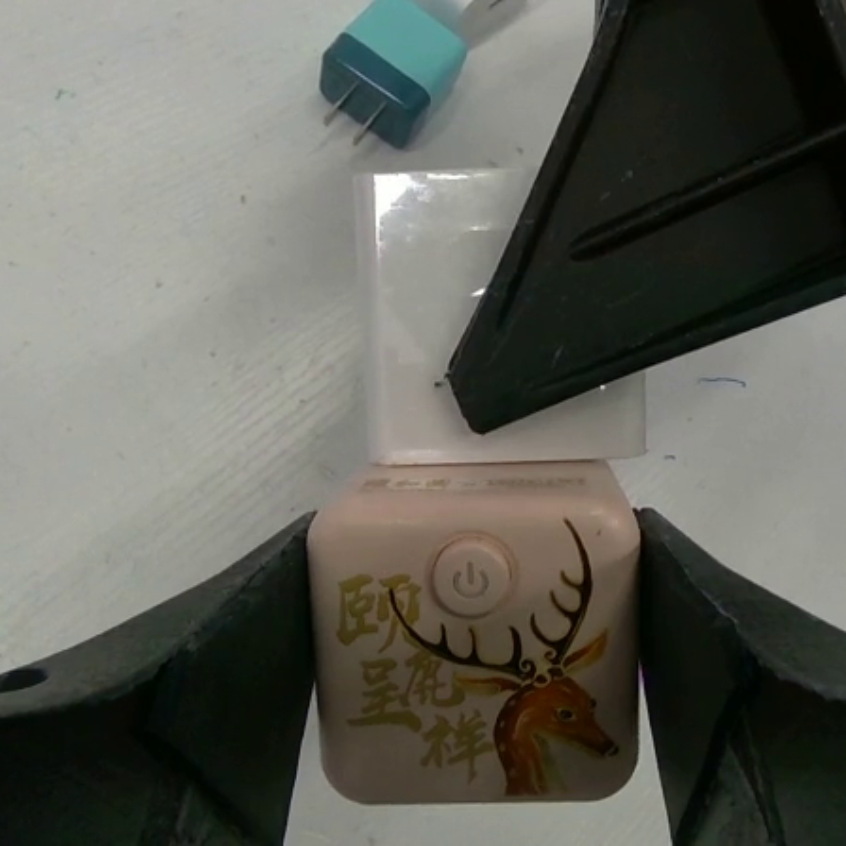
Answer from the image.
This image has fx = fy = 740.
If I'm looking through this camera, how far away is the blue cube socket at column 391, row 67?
Close to 27.6 centimeters.
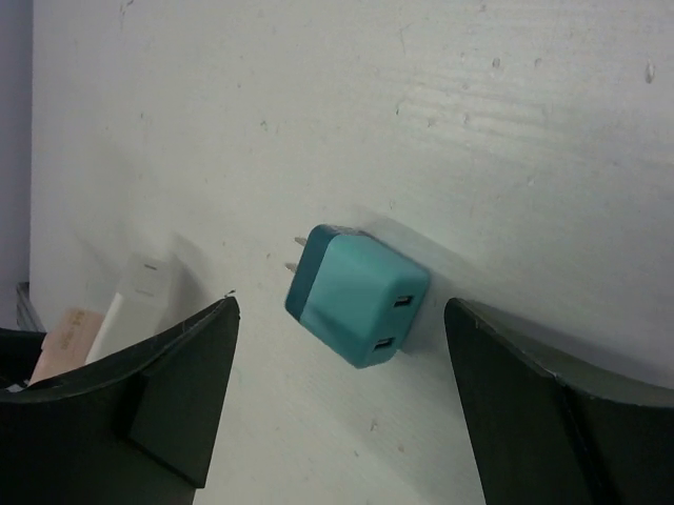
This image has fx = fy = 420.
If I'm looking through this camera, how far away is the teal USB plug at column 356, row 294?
Close to 14.8 centimeters.
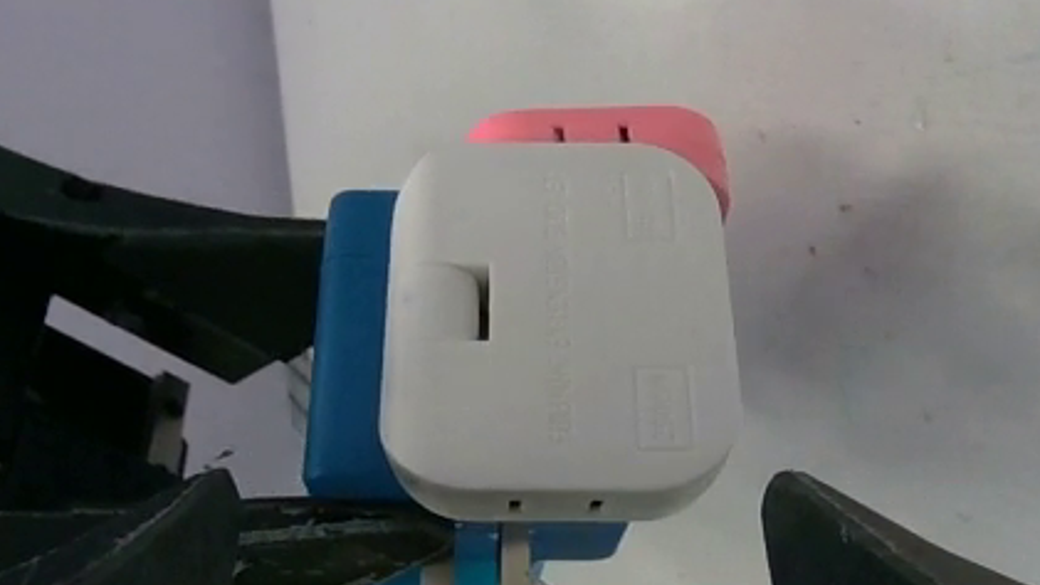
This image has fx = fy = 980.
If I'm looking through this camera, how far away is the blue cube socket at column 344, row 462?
Close to 16.4 centimeters.
